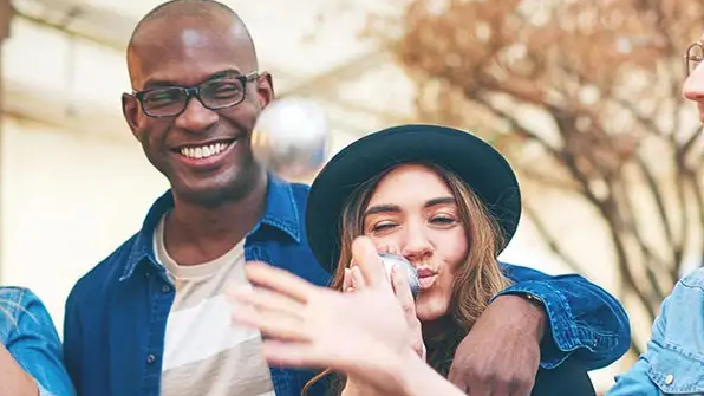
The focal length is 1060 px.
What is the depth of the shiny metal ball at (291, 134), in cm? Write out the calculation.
Edge pixels: (291, 97), (291, 181)
Real size ≈ 14.6 cm
Apparent size = 181 − 97 = 84 px
Depth = focal length × real size ÷ apparent size = 1060 × 14.6 ÷ 84 = 184.2 cm
